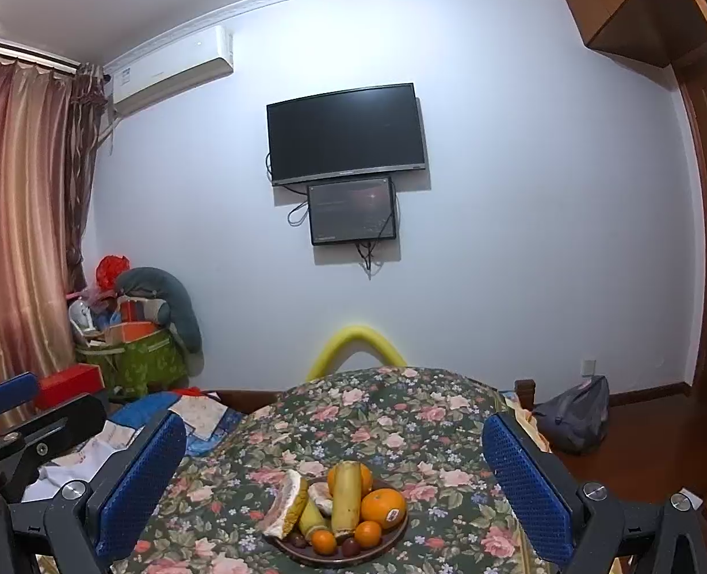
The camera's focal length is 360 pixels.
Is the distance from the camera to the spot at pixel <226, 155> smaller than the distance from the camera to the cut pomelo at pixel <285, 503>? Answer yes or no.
No
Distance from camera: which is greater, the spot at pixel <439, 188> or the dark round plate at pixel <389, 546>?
The spot at pixel <439, 188>
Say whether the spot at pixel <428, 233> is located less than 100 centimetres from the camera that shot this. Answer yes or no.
No
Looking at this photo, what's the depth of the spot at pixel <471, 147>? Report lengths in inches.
Approx. 61.0 inches
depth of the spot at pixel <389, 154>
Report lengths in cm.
Approx. 155.0 centimetres
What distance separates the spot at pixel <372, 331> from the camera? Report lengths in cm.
Approx. 171.9 centimetres
